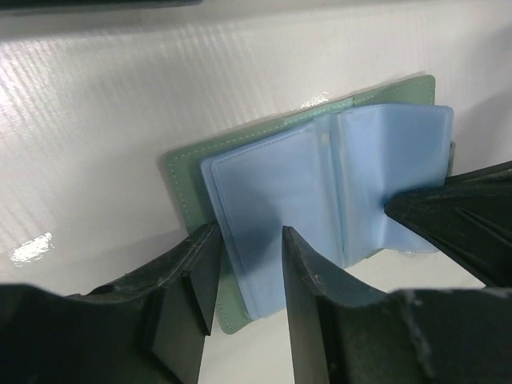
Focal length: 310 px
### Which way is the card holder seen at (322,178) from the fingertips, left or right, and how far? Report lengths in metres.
Right by 0.040 metres

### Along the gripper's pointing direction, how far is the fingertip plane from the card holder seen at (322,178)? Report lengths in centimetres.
3.0 centimetres

